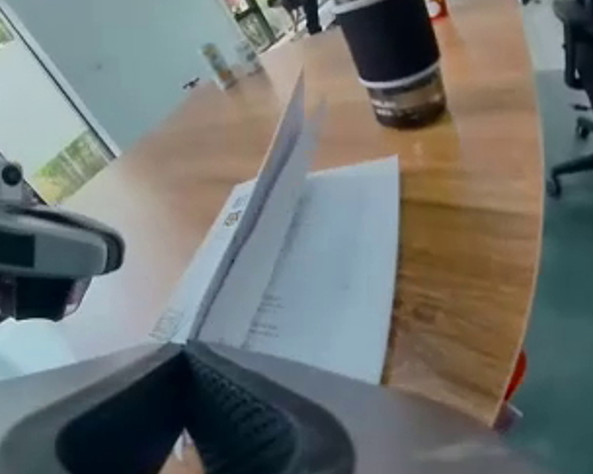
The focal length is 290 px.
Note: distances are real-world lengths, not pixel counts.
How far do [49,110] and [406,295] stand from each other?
329.6 centimetres

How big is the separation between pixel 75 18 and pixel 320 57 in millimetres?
2861

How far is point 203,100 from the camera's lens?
2.707 ft

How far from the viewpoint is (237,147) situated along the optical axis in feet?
1.564

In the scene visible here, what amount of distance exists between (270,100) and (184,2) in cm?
338.6

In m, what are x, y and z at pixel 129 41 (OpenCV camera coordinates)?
(-1.567, -2.020, 2.270)

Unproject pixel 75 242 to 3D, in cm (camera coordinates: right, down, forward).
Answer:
(-11.1, 0.6, 12.2)

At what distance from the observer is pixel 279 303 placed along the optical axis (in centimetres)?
22.8

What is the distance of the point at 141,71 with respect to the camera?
245.0cm

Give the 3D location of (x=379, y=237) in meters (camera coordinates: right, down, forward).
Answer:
(0.064, 0.000, 0.238)

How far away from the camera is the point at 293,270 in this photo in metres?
0.245

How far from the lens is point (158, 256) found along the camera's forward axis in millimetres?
336

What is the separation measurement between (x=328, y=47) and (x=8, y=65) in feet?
10.055

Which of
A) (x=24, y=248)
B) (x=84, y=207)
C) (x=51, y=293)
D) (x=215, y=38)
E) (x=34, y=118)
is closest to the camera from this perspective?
(x=24, y=248)

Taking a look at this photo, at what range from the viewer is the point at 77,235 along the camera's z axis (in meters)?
0.123

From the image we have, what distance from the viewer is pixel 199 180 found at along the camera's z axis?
444 millimetres

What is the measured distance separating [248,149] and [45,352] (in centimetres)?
41.6

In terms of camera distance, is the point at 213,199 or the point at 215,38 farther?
the point at 215,38

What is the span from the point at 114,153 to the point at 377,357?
333.2 centimetres

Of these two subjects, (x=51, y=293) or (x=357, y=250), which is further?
(x=357, y=250)

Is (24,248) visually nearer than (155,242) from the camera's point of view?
Yes

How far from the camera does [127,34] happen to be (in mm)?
2231

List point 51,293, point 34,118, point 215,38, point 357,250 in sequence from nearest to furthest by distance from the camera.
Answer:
point 51,293
point 357,250
point 34,118
point 215,38
